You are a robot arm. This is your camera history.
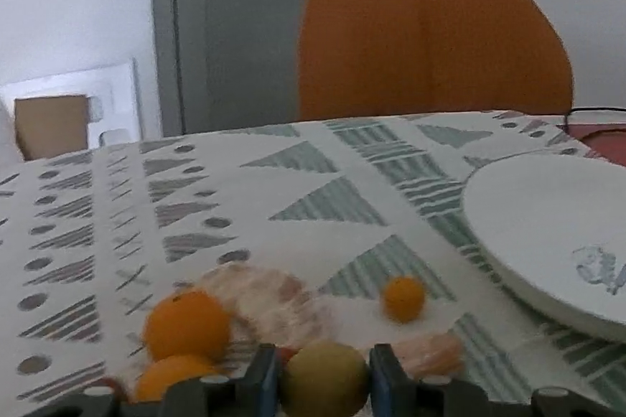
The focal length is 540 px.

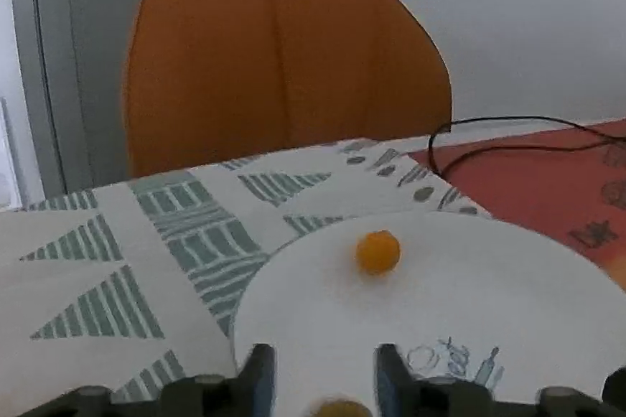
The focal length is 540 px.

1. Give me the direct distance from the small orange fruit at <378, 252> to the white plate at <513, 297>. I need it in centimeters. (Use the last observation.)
8.4
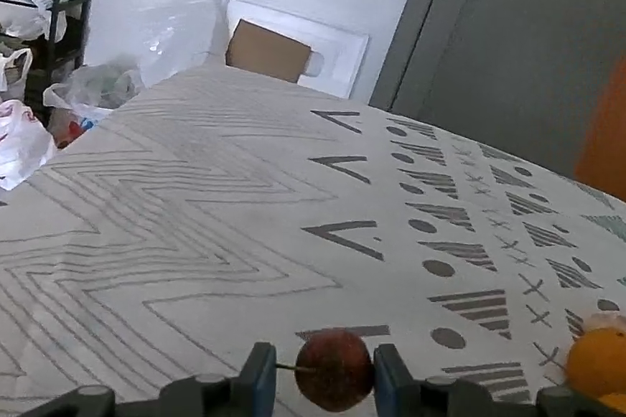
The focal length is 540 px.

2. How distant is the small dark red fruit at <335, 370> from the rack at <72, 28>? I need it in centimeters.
178.2
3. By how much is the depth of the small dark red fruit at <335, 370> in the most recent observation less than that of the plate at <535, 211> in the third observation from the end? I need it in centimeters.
22.7
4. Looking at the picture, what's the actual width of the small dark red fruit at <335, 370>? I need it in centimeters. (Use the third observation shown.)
2.1
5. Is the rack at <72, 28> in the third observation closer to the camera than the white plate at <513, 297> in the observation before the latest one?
nope
